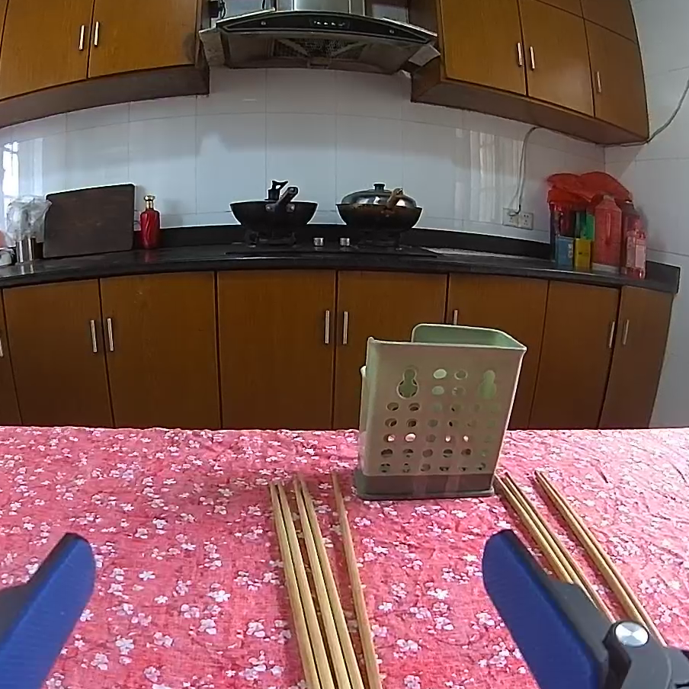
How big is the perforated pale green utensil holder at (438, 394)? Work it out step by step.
True size ≈ 15.9 cm
Edges: (434, 498), (446, 324)
Size in pixels = √((446 − 434)² + (498 − 324)²) = 174 px
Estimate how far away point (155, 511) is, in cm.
38.8
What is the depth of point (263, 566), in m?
0.326
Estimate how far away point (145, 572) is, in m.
0.313
